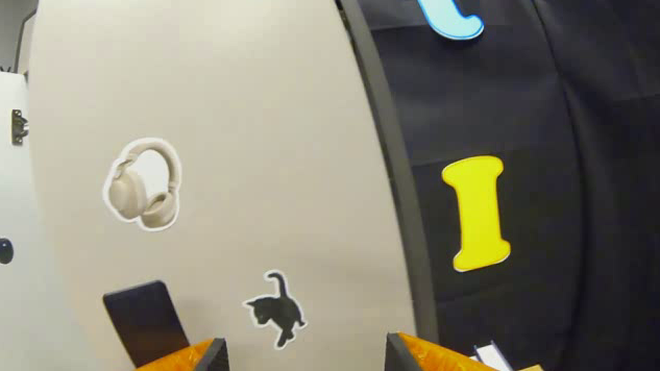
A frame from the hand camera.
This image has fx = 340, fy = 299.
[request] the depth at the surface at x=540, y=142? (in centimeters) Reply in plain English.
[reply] The surface at x=540, y=142 lies at roughly 74.9 centimeters from the camera.
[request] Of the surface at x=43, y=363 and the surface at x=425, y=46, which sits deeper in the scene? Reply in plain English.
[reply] Between the surface at x=43, y=363 and the surface at x=425, y=46, the object deeper in the scene is the surface at x=425, y=46.
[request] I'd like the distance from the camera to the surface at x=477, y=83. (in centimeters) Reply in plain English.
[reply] Along the camera's viewing axis, the surface at x=477, y=83 is 74.8 centimeters out.
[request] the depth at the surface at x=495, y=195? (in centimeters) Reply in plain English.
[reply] The surface at x=495, y=195 lies at roughly 74.7 centimeters from the camera.
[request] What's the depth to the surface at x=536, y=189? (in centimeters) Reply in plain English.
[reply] The surface at x=536, y=189 is at a depth of 75.0 centimeters.
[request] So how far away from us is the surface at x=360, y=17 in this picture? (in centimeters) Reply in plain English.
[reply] The surface at x=360, y=17 is at a depth of 28.2 centimeters.
